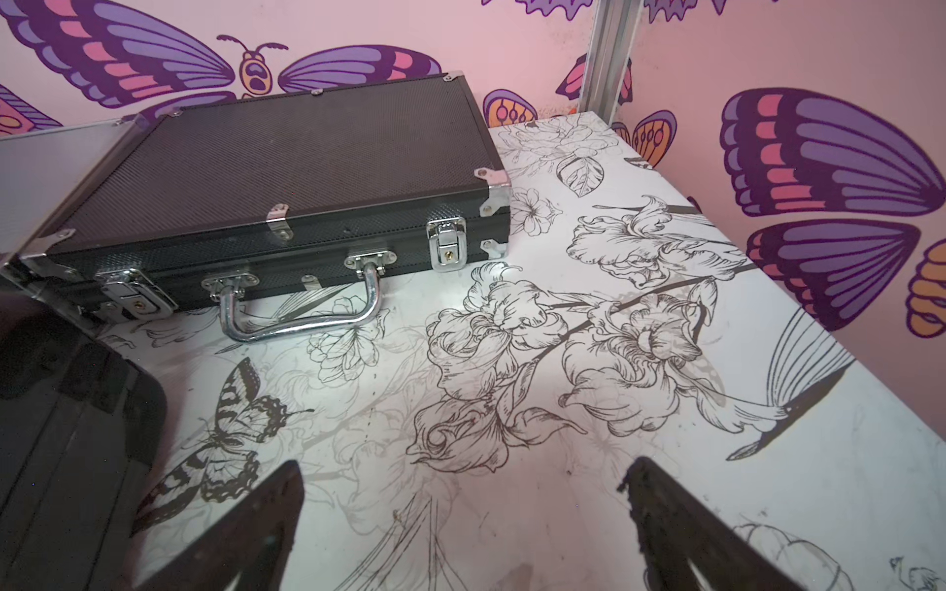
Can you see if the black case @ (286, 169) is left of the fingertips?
yes
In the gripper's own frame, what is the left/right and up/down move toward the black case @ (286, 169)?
left: 0.131 m; up: 0.053 m
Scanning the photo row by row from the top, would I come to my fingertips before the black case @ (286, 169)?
no
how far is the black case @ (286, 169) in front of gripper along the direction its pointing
0.188 m
